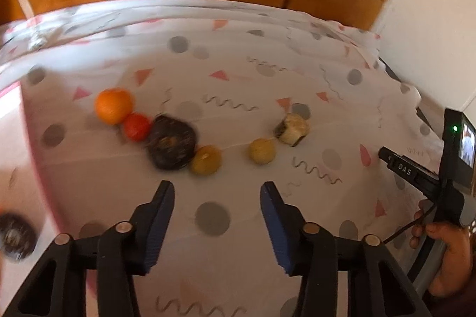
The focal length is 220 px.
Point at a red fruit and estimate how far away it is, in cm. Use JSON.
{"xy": [136, 126], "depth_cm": 19.3}
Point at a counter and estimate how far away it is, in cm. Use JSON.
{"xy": [236, 81], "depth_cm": 28.8}
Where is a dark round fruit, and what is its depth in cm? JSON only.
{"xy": [171, 143], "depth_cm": 18.5}
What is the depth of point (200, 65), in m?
0.294
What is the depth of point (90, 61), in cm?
25.3
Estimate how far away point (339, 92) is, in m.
0.330
